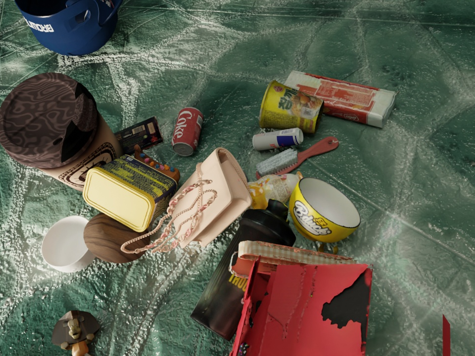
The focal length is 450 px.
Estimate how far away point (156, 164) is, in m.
0.841
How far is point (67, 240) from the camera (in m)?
0.815
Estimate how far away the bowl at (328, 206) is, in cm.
74.3
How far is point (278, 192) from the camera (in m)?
0.772
